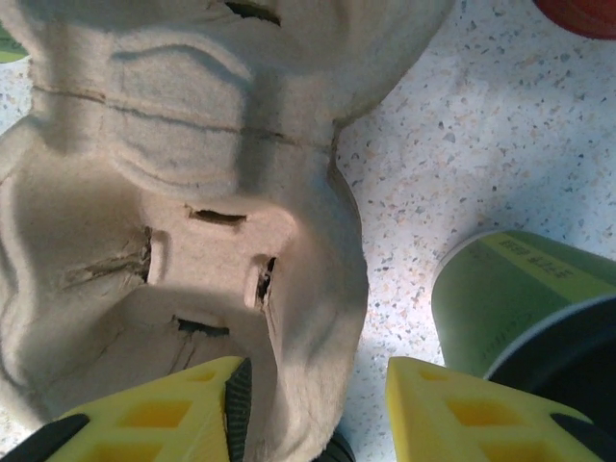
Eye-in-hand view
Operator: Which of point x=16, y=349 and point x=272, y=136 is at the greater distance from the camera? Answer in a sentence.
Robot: In this photo, of point x=16, y=349 and point x=272, y=136, the more distant one is point x=16, y=349.
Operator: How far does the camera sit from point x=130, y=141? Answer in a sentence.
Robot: In camera coordinates, point x=130, y=141 has a depth of 8.5cm.
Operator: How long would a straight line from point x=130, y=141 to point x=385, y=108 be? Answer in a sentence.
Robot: The estimated distance from point x=385, y=108 to point x=130, y=141 is 11.8cm.
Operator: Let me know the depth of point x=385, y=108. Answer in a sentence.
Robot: The camera depth at point x=385, y=108 is 16.9cm.
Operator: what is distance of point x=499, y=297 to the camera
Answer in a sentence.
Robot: The picture puts point x=499, y=297 at a depth of 11.3cm.
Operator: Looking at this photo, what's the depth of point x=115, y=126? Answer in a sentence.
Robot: From where the picture was taken, point x=115, y=126 is about 8.4cm away.
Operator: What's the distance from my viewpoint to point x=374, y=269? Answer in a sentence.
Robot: The distance between the lens and point x=374, y=269 is 19.1cm.
